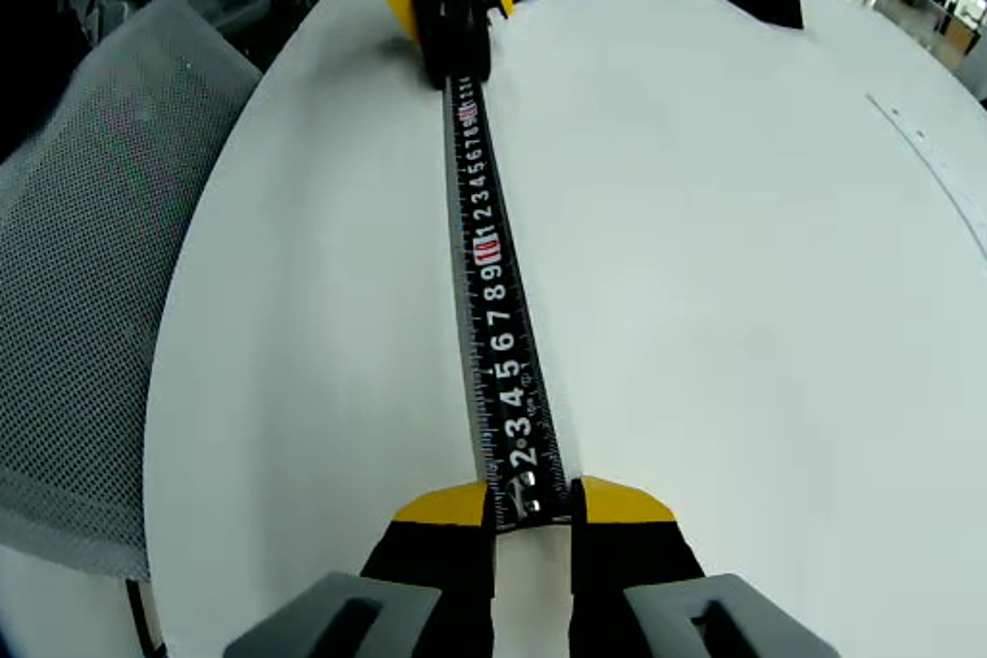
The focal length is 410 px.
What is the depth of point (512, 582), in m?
0.111
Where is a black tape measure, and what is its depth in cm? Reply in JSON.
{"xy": [516, 437], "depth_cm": 12.5}
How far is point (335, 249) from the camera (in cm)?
18.2
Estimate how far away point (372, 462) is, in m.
0.133
